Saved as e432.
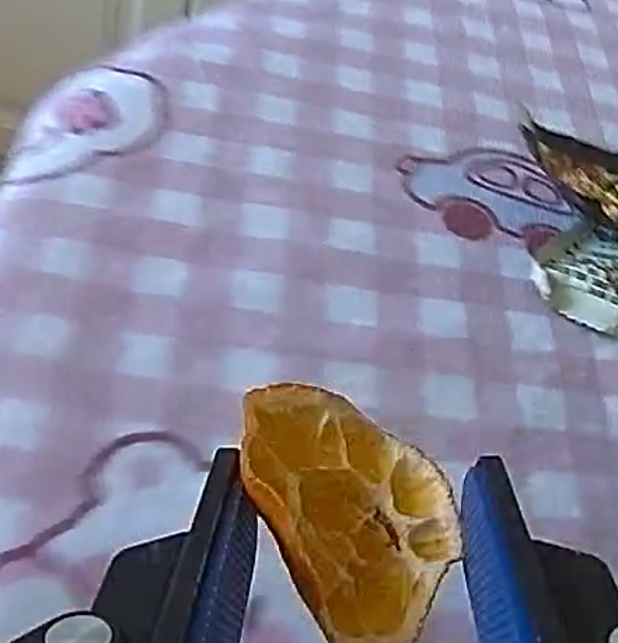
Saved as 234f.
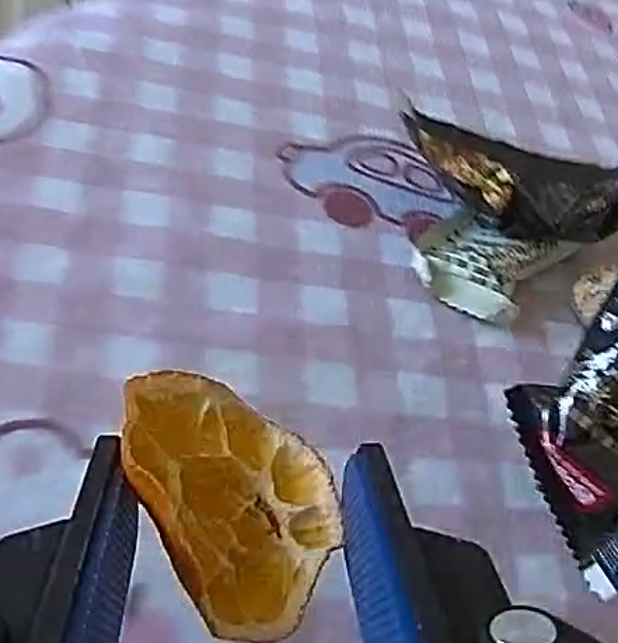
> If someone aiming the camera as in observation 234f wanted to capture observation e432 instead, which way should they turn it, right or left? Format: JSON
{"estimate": "left"}
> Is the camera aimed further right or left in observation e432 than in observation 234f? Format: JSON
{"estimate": "left"}
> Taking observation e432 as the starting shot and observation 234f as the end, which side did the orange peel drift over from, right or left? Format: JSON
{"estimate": "right"}
